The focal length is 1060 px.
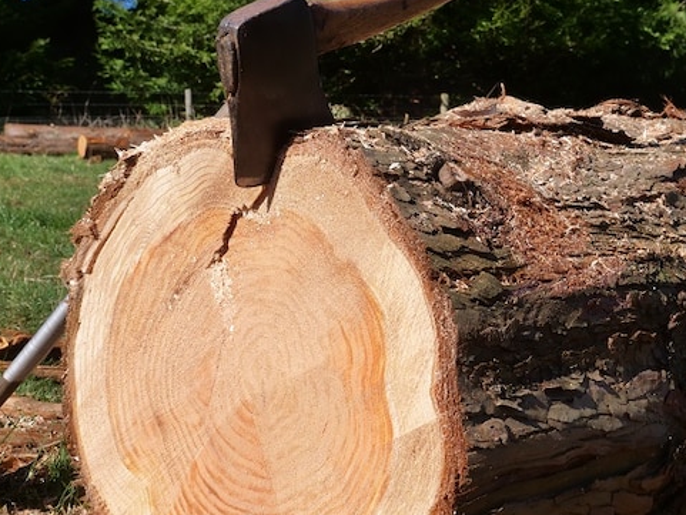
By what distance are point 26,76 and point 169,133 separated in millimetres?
14783

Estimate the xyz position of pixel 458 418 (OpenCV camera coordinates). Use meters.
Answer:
(0.20, 0.28, 1.82)

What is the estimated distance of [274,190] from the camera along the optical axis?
2129mm

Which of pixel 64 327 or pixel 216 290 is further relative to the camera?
pixel 64 327

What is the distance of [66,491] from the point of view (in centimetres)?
303

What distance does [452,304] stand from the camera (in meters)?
1.84

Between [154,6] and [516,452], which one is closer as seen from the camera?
[516,452]

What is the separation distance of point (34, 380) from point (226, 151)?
187 cm

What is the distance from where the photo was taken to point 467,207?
205cm

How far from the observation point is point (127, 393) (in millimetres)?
2403

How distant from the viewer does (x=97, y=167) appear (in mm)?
10255

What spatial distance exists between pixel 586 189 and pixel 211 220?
2.76ft

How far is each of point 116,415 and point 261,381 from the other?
0.49 m

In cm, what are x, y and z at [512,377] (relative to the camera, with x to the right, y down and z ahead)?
(31, 22, 190)

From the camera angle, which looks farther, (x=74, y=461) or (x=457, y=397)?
(x=74, y=461)

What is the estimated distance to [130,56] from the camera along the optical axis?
16180 millimetres

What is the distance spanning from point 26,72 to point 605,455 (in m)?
15.6

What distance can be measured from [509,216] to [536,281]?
19 cm

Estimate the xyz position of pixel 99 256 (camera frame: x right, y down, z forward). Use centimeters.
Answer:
(-56, 0, 249)

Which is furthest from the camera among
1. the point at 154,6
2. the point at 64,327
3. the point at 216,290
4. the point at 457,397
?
the point at 154,6

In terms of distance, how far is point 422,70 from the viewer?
14992 millimetres

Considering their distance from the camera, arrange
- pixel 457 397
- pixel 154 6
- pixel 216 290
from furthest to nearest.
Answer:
pixel 154 6, pixel 216 290, pixel 457 397

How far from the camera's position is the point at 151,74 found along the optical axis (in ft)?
53.0
